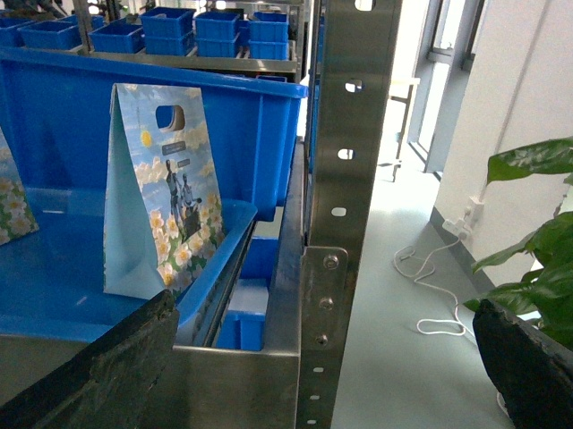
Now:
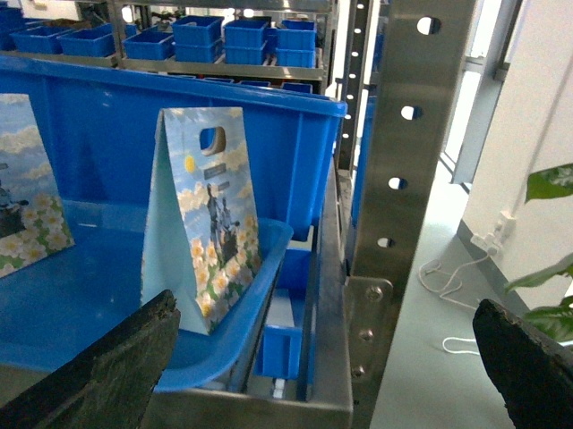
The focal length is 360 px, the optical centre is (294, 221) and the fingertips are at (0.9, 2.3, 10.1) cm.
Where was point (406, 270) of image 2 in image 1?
[361, 237]
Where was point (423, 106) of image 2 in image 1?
[364, 80]
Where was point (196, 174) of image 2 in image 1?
[154, 149]
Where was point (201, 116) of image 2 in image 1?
[157, 93]
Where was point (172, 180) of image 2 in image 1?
[128, 153]
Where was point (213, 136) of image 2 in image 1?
[172, 115]
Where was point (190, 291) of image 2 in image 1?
[152, 262]
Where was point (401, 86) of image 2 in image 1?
[343, 61]
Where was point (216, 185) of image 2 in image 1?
[175, 161]
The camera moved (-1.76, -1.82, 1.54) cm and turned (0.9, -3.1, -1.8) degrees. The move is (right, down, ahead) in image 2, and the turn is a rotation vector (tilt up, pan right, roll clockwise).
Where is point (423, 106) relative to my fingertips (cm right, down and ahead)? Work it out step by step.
Match in image 1: (364, 80)
Lens distortion: small
With the camera's turn undone = (364, 80) rotated by (-0.9, 3.1, 1.8) degrees = (388, 87)
Parallax in x = 388 − 423 = -35 px
Pixels from centre = 388 − 294 = 94 px
Depth = (focal length × move right − pixels from centre × move ahead) ÷ parallax = (360 × (-1.76) − 94 × 1.54) ÷ (-35) = (-633.6 − 144.76) ÷ (-35) = -778.36 ÷ (-35) = 22.2 cm
Right of the camera = (x − centre x) × depth ÷ focal length = (423 − 294) × 22.2 ÷ 360 = 8.0 cm
Down from the camera = (y − centre y) × depth ÷ focal length = (106 − 221) × 22.2 ÷ 360 = -7.1 cm
Offset = (right, down, depth) − fingertips = (8.0, -7.1, 22.2) − (0.9, 2.3, 10.1) = (7.1, -9.4, 12.1) cm
Would the fingertips close on that exact spot? no
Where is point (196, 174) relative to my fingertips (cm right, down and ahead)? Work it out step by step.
Match in image 1: (154, 149)
Lens distortion: small
With the camera's turn undone = (154, 149) rotated by (-0.9, 3.1, 1.8) degrees = (179, 152)
Parallax in y = 152 − 174 = -22 px
Pixels from centre = 152 − 221 = -69 px
Depth = (focal length × move down − pixels from centre × move ahead) ÷ parallax = (360 × (-1.82) − (-69) × 1.54) ÷ (-22) = (-655.2 − (-106.26)) ÷ (-22) = -548.94 ÷ (-22) = 25.0 cm
Right of the camera = (x − centre x) × depth ÷ focal length = (196 − 294) × 25.0 ÷ 360 = -6.8 cm
Down from the camera = (y − centre y) × depth ÷ focal length = (174 − 221) × 25.0 ÷ 360 = -3.3 cm
Offset = (right, down, depth) − fingertips = (-6.8, -3.3, 25.0) − (0.9, 2.3, 10.1) = (-7.7, -5.6, 14.9) cm
Would the fingertips close on that exact spot? no
